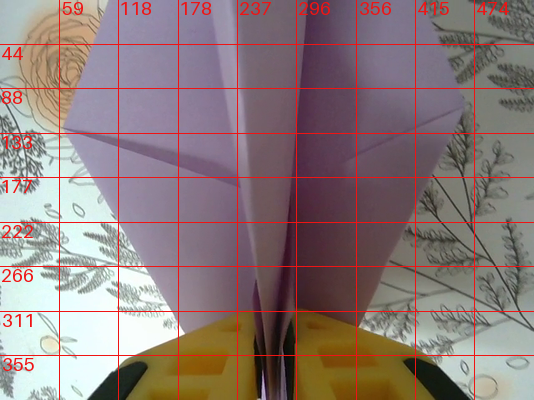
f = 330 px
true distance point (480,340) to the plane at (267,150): 10 centimetres
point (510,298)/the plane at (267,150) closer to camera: the plane at (267,150)
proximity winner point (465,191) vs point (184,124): point (184,124)
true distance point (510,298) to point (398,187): 6 centimetres
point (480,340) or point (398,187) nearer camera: point (398,187)
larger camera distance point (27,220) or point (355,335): point (27,220)
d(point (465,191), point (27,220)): 15 centimetres
